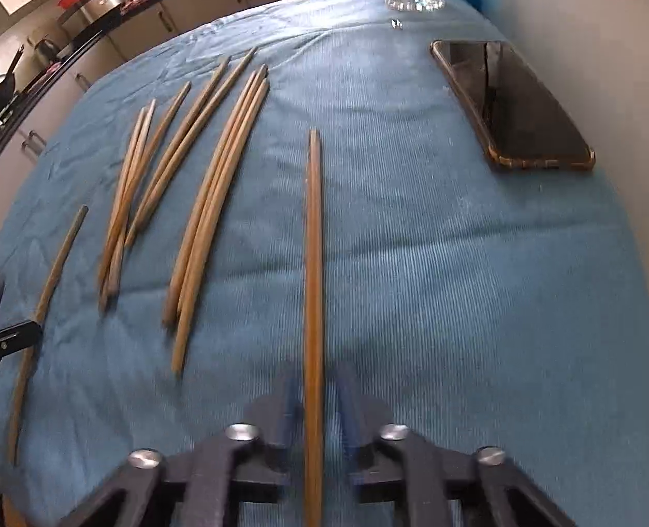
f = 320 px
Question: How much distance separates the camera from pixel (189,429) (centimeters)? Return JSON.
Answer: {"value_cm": 12.5}

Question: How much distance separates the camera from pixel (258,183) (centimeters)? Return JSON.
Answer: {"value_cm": 18.8}

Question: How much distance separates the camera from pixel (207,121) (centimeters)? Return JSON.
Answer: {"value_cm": 23.9}

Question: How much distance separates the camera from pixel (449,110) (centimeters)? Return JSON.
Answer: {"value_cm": 18.8}

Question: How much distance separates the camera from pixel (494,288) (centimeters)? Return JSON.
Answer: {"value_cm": 12.7}

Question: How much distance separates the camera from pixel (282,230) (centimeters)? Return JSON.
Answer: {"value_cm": 16.7}

